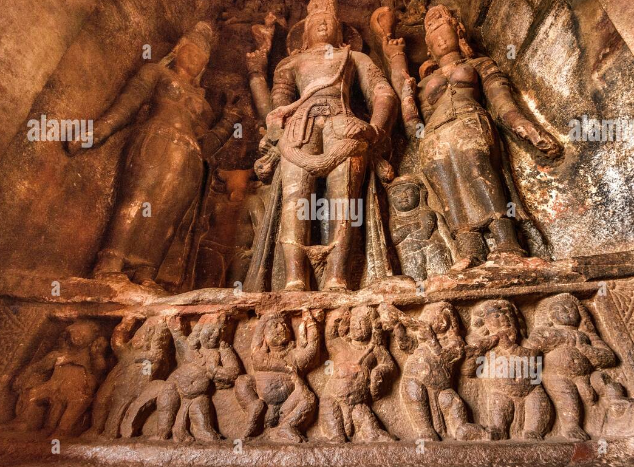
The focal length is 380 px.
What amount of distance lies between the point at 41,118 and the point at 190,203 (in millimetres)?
1495

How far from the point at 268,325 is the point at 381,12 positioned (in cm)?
516

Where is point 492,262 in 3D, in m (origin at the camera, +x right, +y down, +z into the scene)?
(1.41, 0.23, 3.02)

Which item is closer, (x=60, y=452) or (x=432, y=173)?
(x=60, y=452)

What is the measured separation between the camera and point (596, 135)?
131 inches

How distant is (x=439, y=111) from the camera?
14.0 feet

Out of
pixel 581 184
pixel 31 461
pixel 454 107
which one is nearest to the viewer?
pixel 31 461

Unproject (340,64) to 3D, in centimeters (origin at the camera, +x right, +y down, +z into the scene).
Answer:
(28, -202, 457)

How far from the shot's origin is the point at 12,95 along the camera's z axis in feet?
10.6

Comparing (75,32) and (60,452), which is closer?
(60,452)

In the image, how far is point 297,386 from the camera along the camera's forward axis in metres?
2.57

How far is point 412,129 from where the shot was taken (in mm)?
4395

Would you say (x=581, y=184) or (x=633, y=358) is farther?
(x=581, y=184)

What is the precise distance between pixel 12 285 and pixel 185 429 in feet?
5.83

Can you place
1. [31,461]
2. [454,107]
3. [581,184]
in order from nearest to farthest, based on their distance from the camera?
[31,461] < [581,184] < [454,107]

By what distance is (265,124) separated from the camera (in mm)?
5262

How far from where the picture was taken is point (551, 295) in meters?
2.79

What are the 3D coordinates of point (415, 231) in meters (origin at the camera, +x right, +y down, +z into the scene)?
(0.98, -0.02, 3.77)

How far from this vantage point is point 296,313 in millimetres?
2859

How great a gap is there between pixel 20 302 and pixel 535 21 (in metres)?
5.77

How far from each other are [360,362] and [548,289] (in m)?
1.51

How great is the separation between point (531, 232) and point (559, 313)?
1.04 m

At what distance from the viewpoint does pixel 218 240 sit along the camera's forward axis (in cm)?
437
